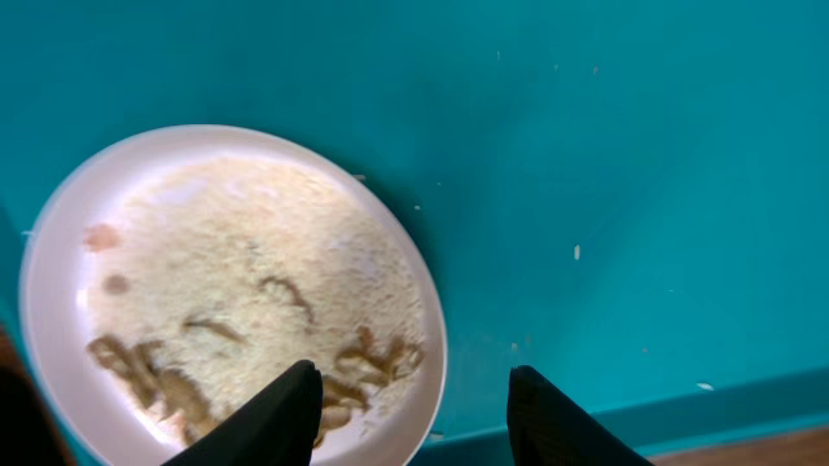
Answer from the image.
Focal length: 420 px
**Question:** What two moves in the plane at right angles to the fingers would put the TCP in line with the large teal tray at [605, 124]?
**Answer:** Right 3.0 inches / up 1.5 inches

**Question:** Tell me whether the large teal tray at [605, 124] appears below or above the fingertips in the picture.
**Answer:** Above

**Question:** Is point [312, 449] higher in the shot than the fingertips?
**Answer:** No

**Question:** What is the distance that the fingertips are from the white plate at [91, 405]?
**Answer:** 7.8 inches

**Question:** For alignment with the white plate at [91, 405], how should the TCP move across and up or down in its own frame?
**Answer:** Left 6.2 inches / down 3.6 inches

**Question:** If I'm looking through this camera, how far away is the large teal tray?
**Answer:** 6.6 inches

